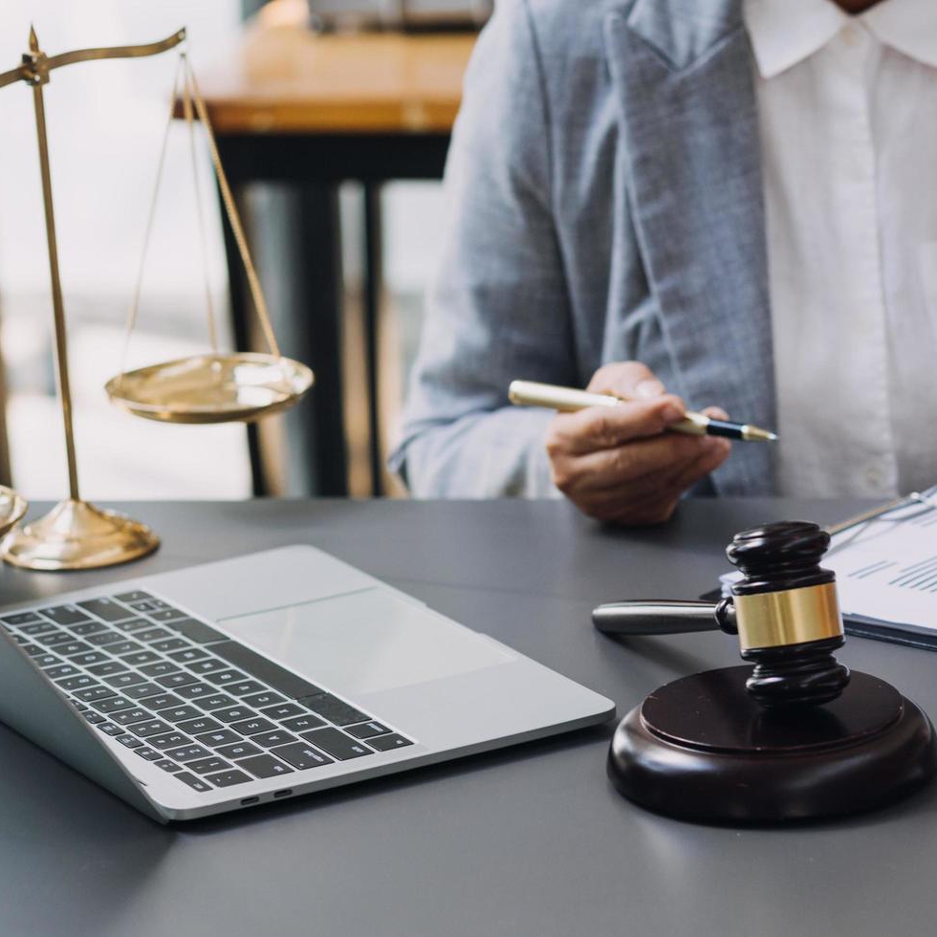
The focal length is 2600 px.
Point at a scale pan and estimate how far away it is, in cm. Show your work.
Pixel: (212, 387)
Edge pixels: (104, 391), (315, 379)
Span in pixels = √((315 - 104)² + (391 - 379)²) = 211 px
True span ≈ 11.8 cm
Distance = focal length × true span / span in pixels = 2600 × 11.8 / 211 = 145.4 cm
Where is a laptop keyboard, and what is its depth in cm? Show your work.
Pixel: (190, 694)
Edge pixels: (2, 619), (405, 746)
Span in pixels = √((405 - 2)² + (746 - 619)²) = 423 px
True span ≈ 19.3 cm
Distance = focal length × true span / span in pixels = 2600 × 19.3 / 423 = 118.6 cm
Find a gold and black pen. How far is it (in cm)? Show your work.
Pixel: (589, 402)
Edge pixels: (507, 387), (777, 439)
Span in pixels = √((777 - 507)² + (439 - 387)²) = 275 px
True span ≈ 15.9 cm
Distance = focal length × true span / span in pixels = 2600 × 15.9 / 275 = 150.3 cm
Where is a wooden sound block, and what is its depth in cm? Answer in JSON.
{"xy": [769, 752], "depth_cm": 107.5}
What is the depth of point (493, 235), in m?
1.74
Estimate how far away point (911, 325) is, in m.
1.76
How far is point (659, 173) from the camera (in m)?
1.73
